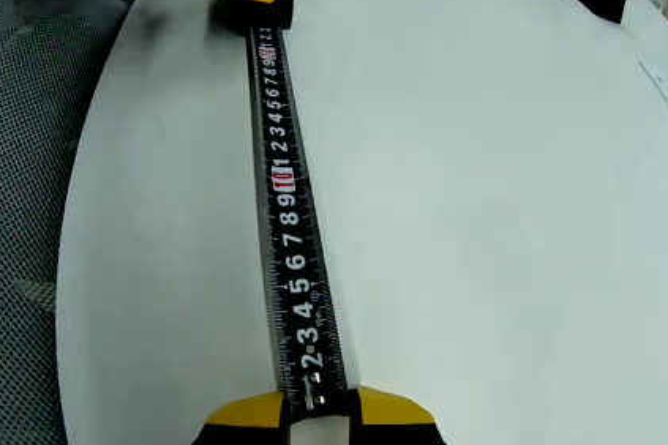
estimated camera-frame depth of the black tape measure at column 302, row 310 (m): 0.120
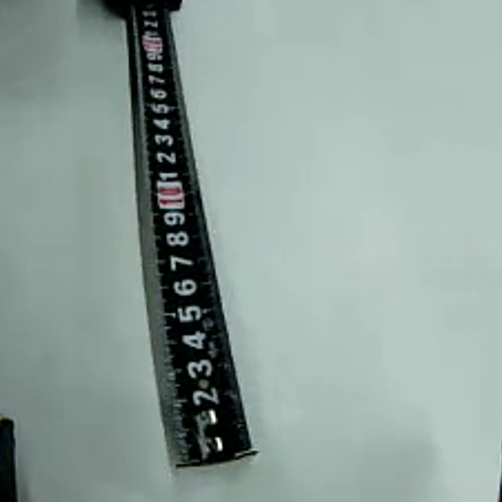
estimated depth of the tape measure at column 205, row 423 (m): 0.139
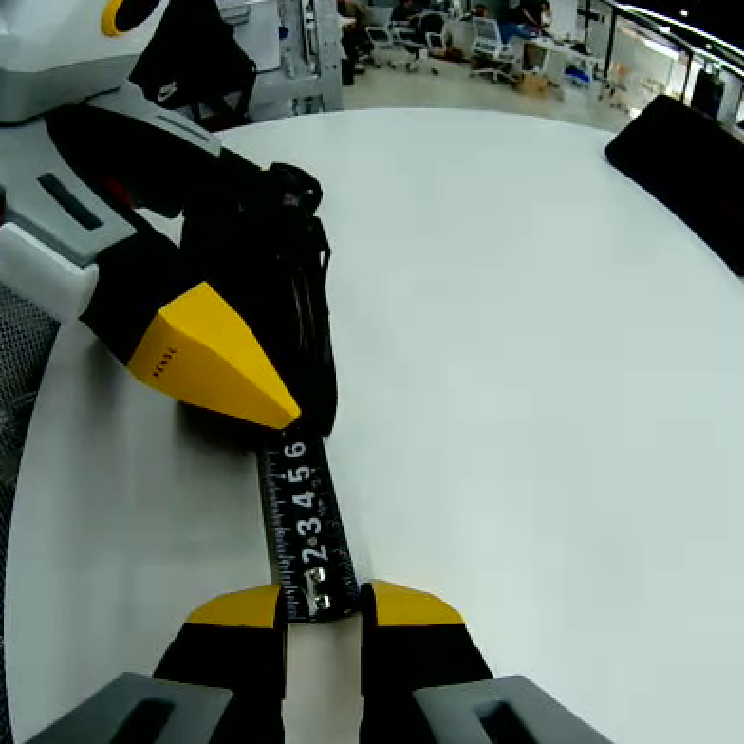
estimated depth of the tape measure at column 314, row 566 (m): 0.110
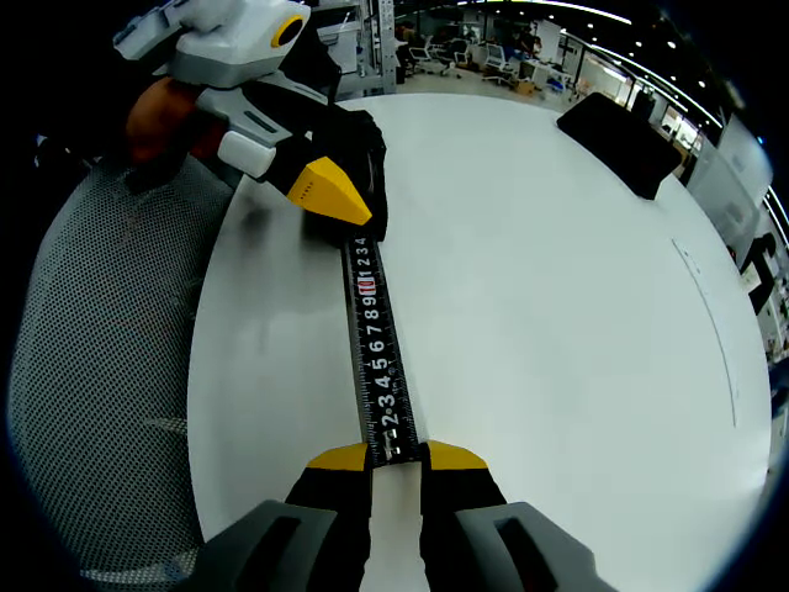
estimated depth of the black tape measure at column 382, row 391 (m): 0.116
